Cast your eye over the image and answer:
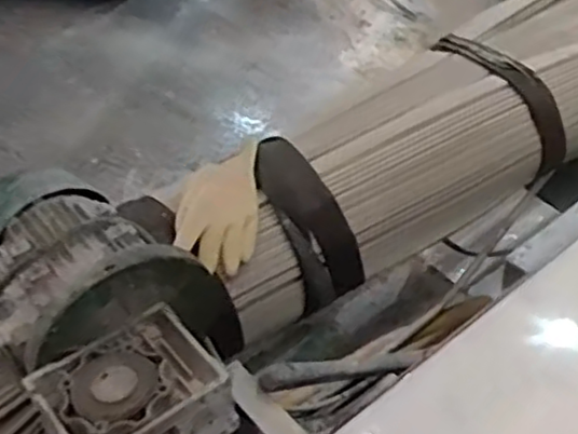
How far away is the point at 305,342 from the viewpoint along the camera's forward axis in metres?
1.08

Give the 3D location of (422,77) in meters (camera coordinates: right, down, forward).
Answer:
(0.206, -0.216, 1.147)

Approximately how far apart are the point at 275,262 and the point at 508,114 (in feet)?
1.34

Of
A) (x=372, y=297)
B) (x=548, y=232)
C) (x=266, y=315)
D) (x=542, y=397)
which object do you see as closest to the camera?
(x=542, y=397)

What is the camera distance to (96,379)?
688 mm

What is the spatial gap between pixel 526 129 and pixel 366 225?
287 mm

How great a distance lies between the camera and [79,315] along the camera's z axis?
71.9 cm

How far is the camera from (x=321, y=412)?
998mm

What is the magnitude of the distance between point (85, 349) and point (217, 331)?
21.0cm

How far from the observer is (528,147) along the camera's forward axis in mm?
1077

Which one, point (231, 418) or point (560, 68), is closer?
point (231, 418)

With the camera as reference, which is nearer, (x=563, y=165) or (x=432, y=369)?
(x=432, y=369)

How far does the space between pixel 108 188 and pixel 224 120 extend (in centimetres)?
38.9

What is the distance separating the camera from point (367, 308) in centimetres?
127.1

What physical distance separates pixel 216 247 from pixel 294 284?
0.12 metres

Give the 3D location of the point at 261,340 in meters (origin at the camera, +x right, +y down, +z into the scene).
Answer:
(-0.038, 0.177, 1.082)

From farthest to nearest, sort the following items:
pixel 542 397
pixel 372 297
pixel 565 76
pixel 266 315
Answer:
pixel 372 297, pixel 565 76, pixel 266 315, pixel 542 397

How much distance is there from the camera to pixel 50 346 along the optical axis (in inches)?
28.12

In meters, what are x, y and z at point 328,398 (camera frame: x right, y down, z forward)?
(0.053, 0.244, 1.003)

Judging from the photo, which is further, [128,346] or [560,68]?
[560,68]

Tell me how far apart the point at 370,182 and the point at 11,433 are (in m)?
0.55

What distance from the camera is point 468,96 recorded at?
1099mm

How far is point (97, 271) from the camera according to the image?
0.71m
